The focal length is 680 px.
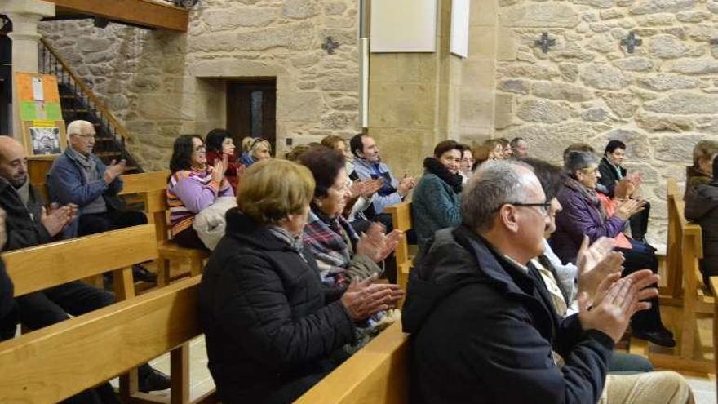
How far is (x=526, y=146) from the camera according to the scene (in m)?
6.93

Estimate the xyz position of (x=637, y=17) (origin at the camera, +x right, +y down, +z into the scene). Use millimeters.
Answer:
(2716, -1798, 6660)

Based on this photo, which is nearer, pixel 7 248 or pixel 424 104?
pixel 7 248

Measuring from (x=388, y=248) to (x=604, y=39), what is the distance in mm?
5065

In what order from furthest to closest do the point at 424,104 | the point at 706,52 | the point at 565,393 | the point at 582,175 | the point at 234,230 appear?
the point at 706,52 > the point at 424,104 > the point at 582,175 > the point at 234,230 > the point at 565,393

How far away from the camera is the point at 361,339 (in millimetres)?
2359

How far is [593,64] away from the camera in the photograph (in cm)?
688

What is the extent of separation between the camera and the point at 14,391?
147 cm

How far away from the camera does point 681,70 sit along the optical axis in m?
6.56

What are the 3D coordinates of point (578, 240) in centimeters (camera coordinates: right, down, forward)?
(117, 20, 365)

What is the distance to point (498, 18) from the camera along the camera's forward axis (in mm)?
7156

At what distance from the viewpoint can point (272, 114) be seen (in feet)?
27.8

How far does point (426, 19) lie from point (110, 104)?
16.8 ft

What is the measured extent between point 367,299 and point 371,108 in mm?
3725

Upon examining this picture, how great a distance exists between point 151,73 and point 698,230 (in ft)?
22.5

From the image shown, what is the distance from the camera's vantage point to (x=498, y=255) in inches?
63.3

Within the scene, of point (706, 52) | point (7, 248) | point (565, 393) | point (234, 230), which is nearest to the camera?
point (565, 393)

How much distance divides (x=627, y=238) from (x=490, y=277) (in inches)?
116

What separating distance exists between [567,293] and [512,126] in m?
4.90

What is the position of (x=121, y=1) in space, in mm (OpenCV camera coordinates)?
(-2547, -2156, 7340)

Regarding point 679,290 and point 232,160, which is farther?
point 232,160

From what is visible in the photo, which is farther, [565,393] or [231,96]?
[231,96]

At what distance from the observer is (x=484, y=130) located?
718 cm
